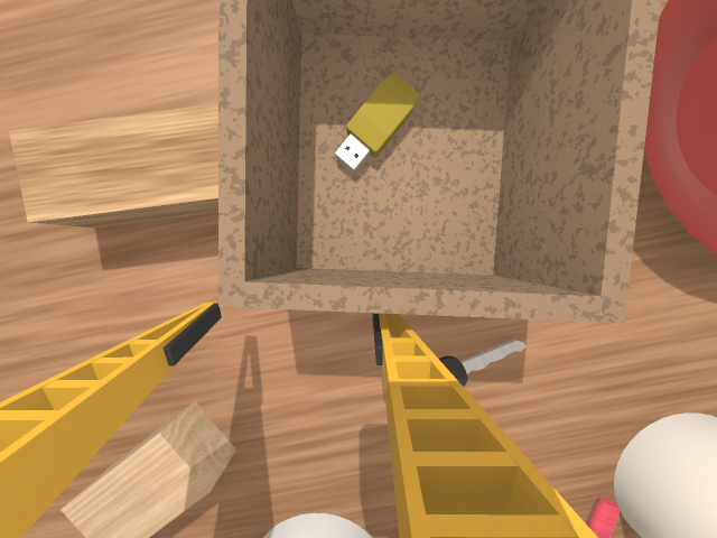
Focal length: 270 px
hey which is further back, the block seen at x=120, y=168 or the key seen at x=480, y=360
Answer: The key, I'd say.
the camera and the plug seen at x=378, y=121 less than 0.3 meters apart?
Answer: yes
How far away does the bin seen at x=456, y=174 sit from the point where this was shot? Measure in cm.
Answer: Roughly 13.0 centimeters from the viewpoint.
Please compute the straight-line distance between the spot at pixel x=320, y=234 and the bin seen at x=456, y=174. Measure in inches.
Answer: It's about 2.9 inches.
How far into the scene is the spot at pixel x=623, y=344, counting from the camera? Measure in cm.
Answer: The camera is 13.9 centimeters from the spot at pixel x=623, y=344.
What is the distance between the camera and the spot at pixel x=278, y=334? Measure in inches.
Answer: It's about 5.5 inches away.
